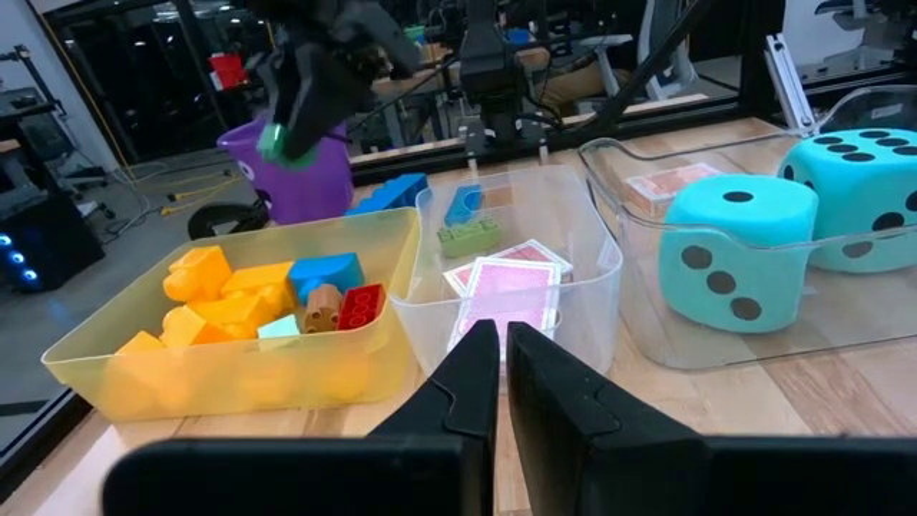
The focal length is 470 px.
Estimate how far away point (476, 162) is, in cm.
70.1
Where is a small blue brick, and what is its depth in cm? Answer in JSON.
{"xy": [335, 270], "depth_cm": 42.5}
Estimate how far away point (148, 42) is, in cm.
423.4
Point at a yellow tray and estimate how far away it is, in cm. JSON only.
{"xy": [338, 367], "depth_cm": 30.1}
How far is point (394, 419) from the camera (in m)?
0.062
